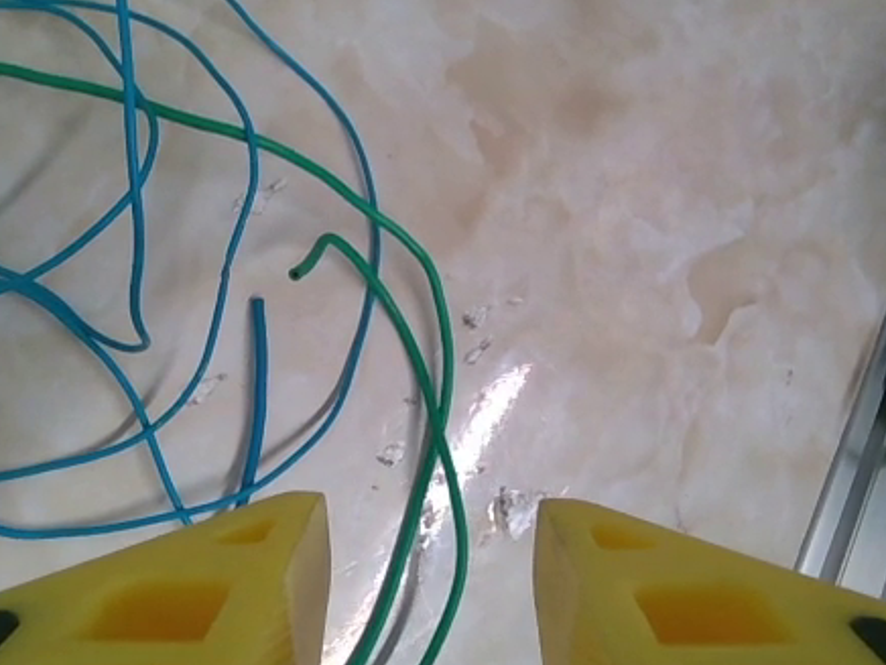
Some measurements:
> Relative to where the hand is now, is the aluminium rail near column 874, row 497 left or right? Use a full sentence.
To reach the aluminium rail near column 874, row 497, the hand has to go right.
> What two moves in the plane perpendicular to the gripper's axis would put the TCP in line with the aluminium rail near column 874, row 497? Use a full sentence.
Aligning the claw with the aluminium rail near column 874, row 497 in the gripper frame takes 16.2 centimeters to the right and 13.9 centimeters down.
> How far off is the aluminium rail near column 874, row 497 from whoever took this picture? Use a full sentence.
Along the camera's viewing axis, the aluminium rail near column 874, row 497 is 29.0 centimeters out.
